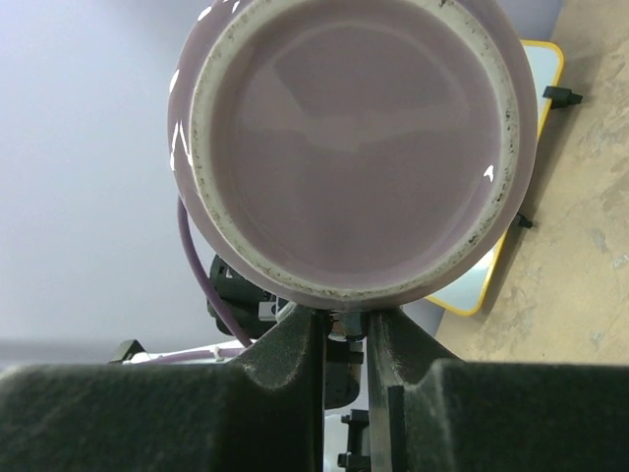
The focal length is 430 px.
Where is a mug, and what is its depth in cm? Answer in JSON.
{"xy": [352, 103], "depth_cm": 9.1}
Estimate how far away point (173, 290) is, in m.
0.72
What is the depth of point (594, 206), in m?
0.41
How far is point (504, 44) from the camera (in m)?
0.09
